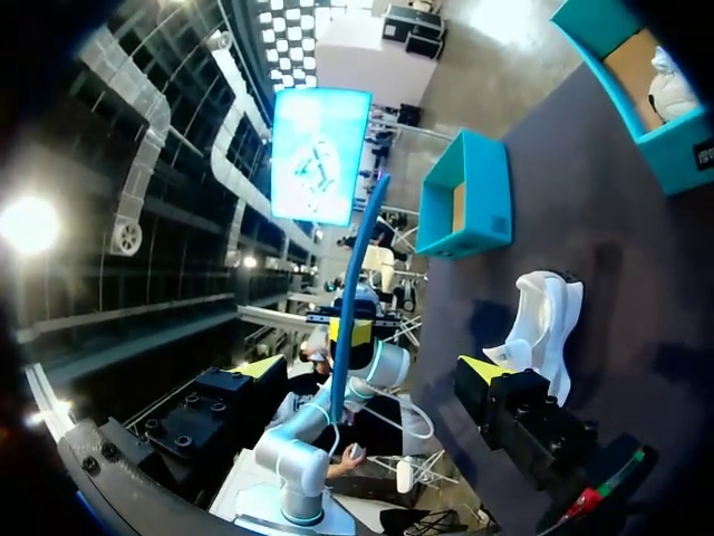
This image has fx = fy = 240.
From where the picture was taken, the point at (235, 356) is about 213.6 in away.
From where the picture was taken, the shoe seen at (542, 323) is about 11.4 in away.
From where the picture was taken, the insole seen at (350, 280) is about 8.1 in away.
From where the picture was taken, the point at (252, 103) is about 160.3 in away.
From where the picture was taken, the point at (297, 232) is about 262.0 in away.
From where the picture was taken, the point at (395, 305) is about 156.8 in away.
